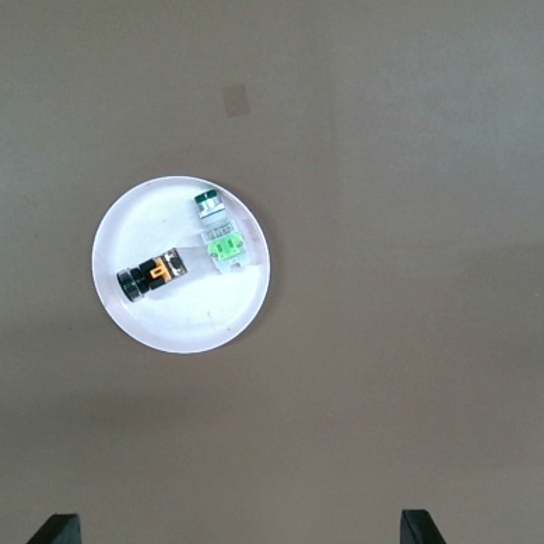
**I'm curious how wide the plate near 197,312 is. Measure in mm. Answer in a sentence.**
The plate near 197,312 measures 185 mm across.

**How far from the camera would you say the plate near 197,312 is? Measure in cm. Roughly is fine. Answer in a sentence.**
The depth of the plate near 197,312 is 59 cm.

